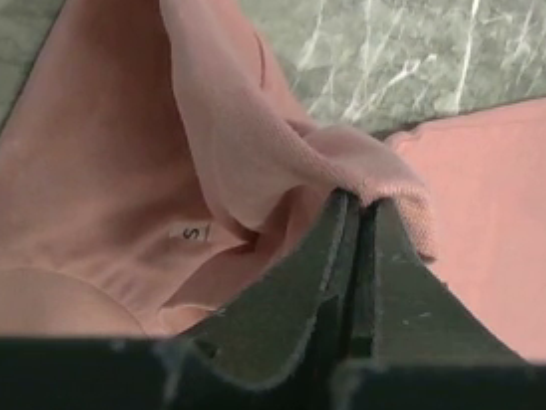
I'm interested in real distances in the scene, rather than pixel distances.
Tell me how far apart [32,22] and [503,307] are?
359 millimetres

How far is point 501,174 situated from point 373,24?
0.156 m

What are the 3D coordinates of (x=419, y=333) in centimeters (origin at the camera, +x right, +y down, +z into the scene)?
(1.5, 1.3, 8.2)

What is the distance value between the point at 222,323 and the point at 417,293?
0.077ft

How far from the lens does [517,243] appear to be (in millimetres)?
500

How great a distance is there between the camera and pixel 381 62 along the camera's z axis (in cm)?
37.2

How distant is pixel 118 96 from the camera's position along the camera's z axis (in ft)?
0.909

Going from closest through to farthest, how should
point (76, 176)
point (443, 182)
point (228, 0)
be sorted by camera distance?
point (76, 176) < point (228, 0) < point (443, 182)

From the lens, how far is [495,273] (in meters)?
0.488

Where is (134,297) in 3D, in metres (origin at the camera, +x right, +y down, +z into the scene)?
(-0.048, 0.032, 0.292)

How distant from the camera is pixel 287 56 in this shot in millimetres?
329

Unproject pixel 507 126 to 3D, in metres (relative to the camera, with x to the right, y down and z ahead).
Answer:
(0.143, -0.047, 0.462)

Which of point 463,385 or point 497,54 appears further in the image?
point 497,54

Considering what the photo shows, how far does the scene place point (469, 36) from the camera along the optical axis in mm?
418

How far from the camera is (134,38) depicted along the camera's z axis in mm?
275

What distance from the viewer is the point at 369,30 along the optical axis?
1.181ft

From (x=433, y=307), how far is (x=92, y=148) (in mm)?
204

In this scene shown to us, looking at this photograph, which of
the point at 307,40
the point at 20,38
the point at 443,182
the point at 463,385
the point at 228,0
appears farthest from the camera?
the point at 443,182

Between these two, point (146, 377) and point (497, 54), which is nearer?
point (146, 377)

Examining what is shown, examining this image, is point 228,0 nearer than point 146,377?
No

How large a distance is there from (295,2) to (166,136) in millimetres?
84

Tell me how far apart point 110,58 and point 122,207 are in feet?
0.171

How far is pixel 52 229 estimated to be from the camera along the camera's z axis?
0.893ft
